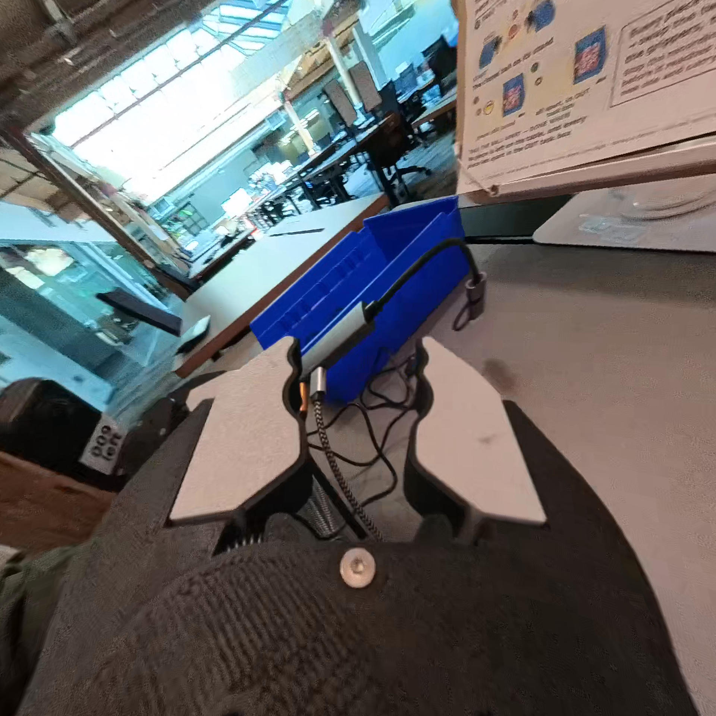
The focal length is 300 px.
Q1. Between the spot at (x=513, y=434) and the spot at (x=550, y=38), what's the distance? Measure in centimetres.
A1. 35.3 cm.

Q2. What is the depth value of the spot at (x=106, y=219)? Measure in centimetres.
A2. 412.3 cm.

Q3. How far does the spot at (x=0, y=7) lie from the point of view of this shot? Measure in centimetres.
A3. 289.7 cm.

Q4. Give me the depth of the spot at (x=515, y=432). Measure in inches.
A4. 3.2 in.

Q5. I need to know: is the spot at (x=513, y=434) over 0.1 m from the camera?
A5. Nope.

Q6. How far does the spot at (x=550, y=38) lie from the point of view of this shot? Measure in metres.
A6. 0.250 m.

